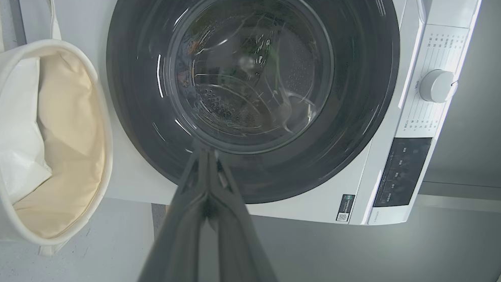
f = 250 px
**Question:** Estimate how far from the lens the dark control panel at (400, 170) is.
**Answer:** 44.0 cm

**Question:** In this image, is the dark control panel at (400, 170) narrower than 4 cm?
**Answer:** no

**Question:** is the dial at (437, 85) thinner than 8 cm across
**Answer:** yes

